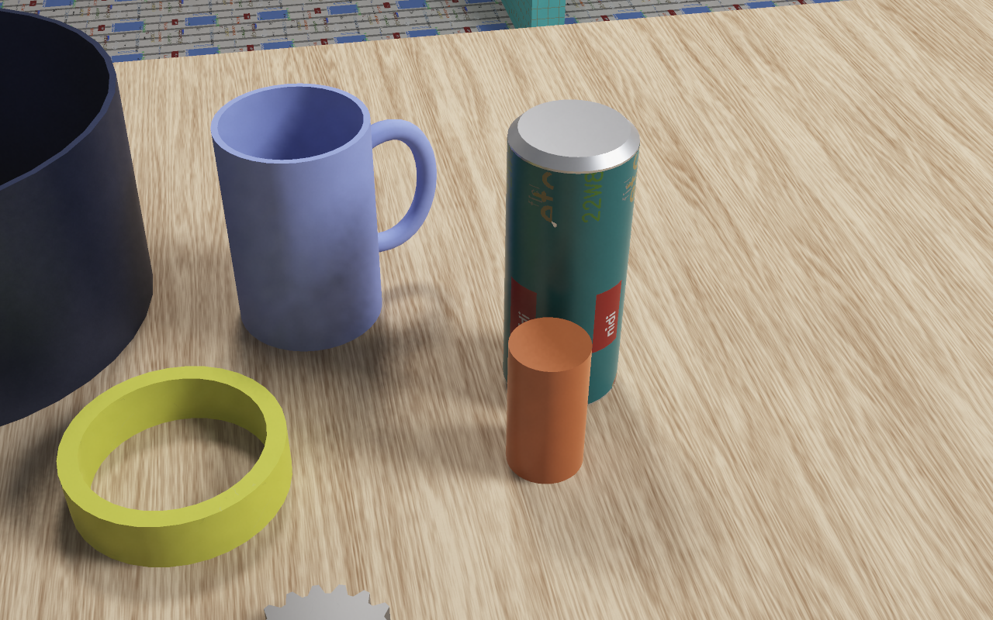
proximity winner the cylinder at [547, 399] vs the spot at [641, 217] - The cylinder at [547, 399].
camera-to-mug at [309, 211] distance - 51.9 cm.
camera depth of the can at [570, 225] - 46.9 cm.
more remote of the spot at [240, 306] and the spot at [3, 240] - The spot at [240, 306].
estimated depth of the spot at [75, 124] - 61.6 cm.
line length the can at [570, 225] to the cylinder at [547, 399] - 7.0 cm.
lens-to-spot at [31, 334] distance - 51.1 cm.
